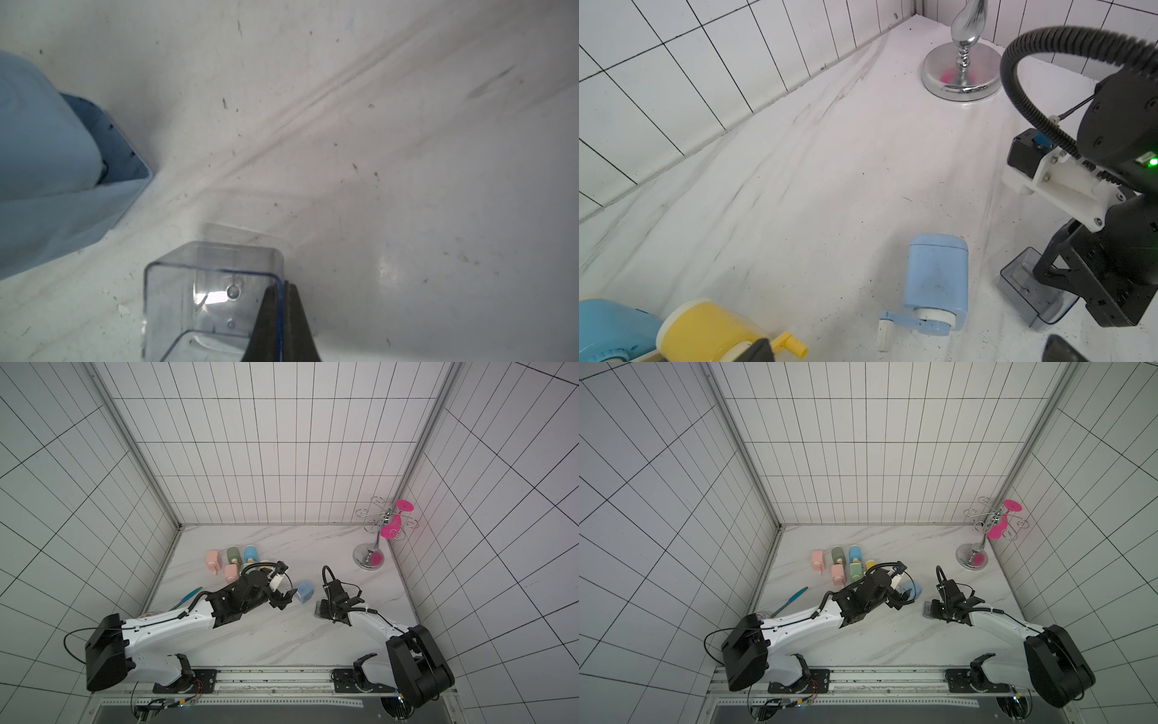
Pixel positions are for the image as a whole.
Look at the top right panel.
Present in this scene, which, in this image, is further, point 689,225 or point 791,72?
point 791,72

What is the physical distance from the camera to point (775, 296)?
316 mm

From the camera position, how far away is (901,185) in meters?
0.375

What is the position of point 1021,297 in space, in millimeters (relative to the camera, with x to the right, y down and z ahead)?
(157, 111, 271)

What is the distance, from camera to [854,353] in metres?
0.270

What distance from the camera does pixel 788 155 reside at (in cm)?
44.0

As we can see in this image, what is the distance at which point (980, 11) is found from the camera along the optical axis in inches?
16.24

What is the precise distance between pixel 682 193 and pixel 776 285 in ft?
0.696

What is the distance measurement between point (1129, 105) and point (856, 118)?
37.8 centimetres

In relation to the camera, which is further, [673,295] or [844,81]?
[844,81]

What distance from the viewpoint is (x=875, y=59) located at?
1.825 feet

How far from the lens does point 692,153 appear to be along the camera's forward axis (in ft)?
1.561

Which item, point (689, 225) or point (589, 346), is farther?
point (689, 225)

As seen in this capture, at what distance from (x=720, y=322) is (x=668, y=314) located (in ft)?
0.454

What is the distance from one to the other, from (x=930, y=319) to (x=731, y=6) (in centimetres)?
50.4

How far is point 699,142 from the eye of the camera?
49.4cm

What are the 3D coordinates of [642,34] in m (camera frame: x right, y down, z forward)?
(-0.299, -0.183, 0.417)
